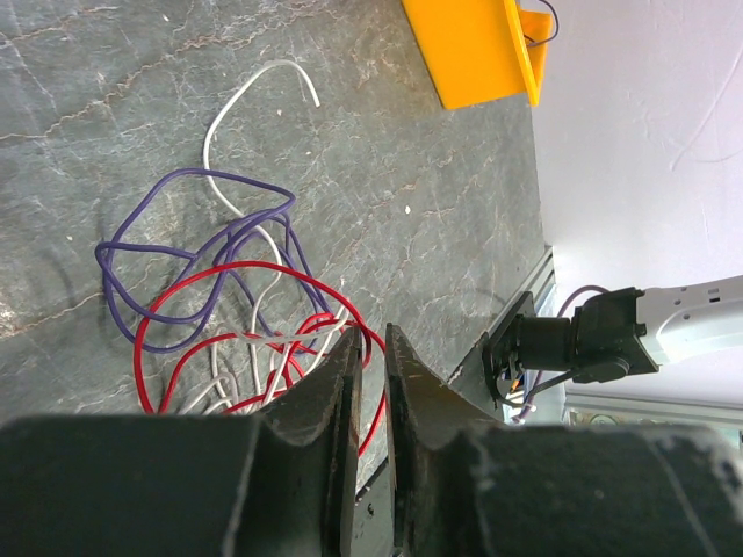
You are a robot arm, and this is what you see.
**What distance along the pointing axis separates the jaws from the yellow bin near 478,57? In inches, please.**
10.5 inches in the pointing direction.

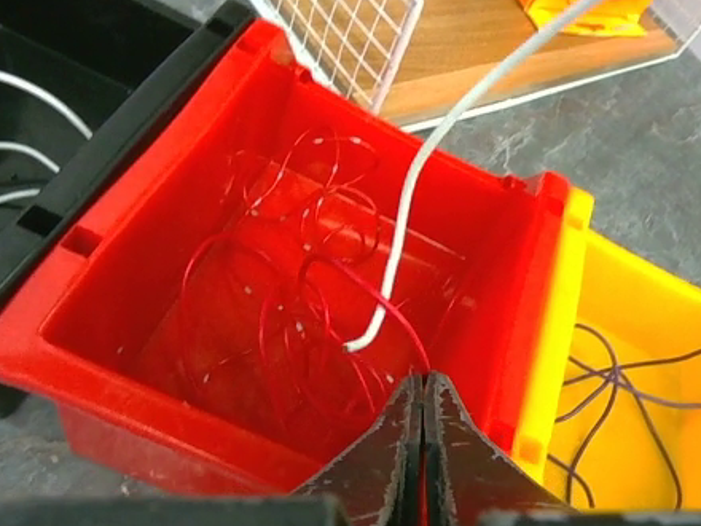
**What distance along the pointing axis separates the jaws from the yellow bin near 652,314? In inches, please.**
3.9 inches in the pointing direction.

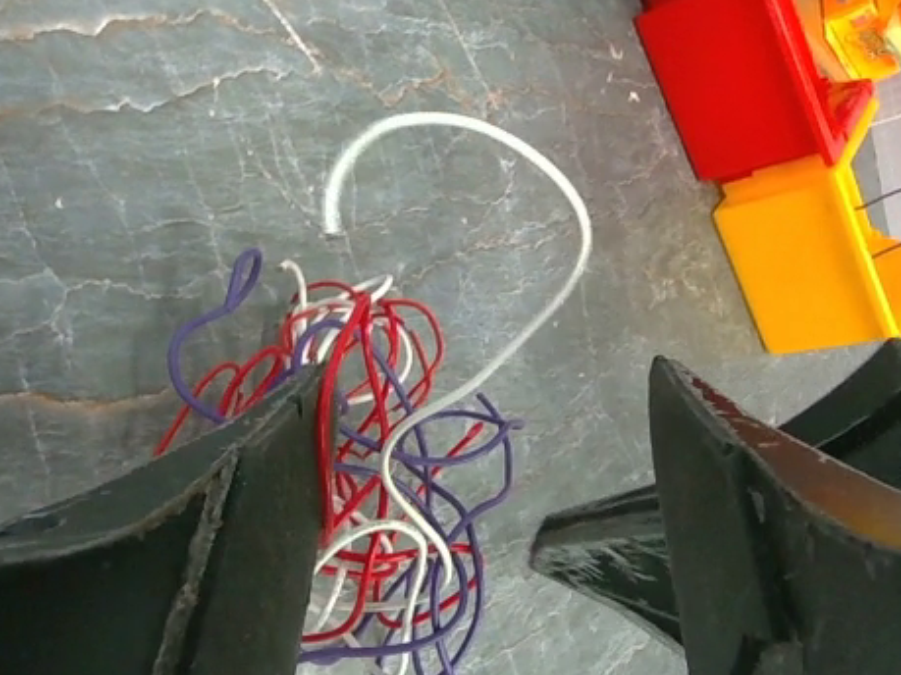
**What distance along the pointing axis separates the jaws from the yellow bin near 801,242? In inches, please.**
8.4 inches in the pointing direction.

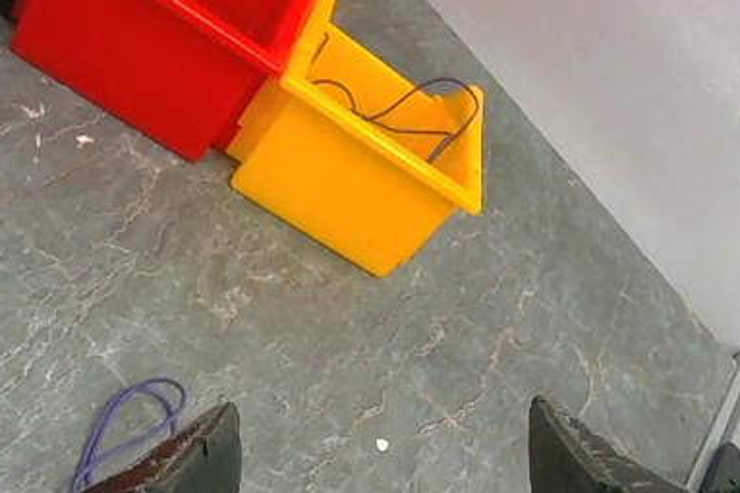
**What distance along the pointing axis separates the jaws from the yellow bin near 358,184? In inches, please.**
9.0 inches in the pointing direction.

